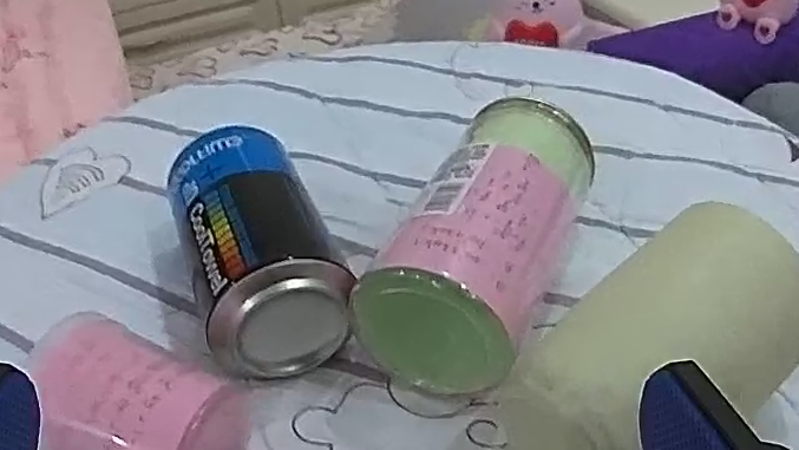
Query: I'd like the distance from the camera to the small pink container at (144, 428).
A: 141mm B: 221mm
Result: B
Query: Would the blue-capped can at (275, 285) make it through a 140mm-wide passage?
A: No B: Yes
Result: B
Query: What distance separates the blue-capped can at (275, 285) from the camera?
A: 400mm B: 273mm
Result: B
